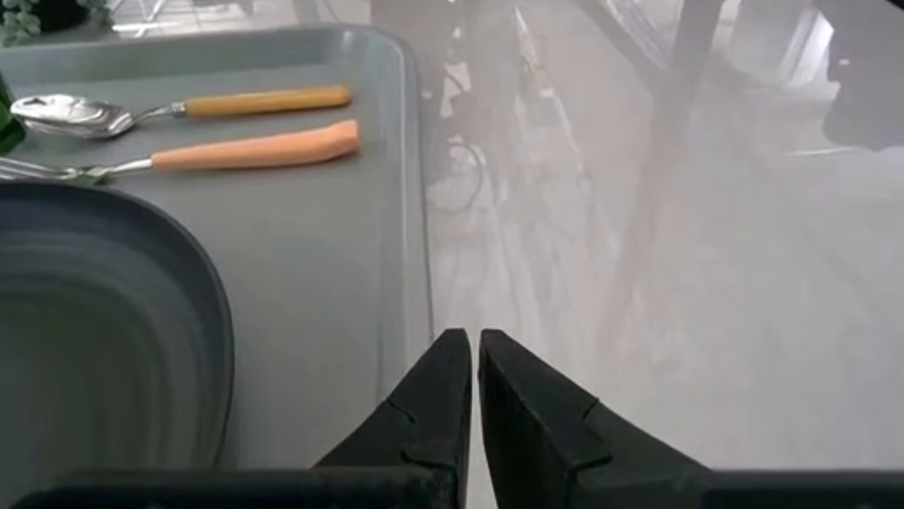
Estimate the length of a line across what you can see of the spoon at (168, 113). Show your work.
Actual size ≈ 16.2 cm
Opposite edges: (18, 118), (310, 109)
Apparent size = √((310 − 18)² + (118 − 109)²) = 292 px
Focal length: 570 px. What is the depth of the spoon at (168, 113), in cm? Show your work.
Depth = focal length × actual size / apparent size = 570 × 16.2 / 292 = 31.6 cm
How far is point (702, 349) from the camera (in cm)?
20.6
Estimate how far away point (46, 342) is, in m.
0.215
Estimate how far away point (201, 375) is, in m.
0.191
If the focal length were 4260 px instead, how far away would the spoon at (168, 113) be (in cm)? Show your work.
Depth = focal length × actual size / apparent size = 4260 × 16.2 / 292 = 236.3 cm
